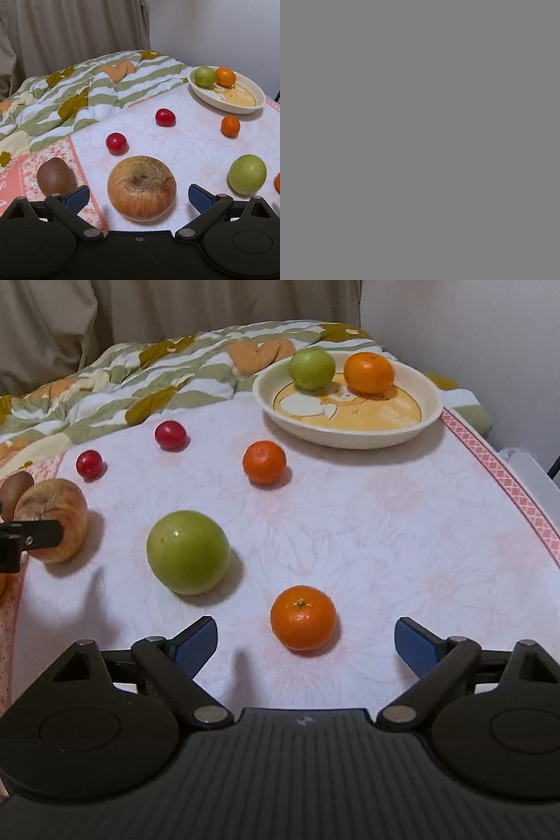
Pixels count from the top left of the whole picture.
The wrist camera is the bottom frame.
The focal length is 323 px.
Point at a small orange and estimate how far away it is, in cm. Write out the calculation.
Location: (302, 617)
Edge pixels: (271, 628), (336, 608)
Size in the image = √((336 - 271)² + (628 - 608)²) = 68 px
Actual size ≈ 3.7 cm
Depth = focal length · actual size / size in the image = 323 · 3.7 / 68 = 17.6 cm
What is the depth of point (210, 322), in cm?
113.8
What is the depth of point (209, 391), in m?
0.663
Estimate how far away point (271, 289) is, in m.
1.087
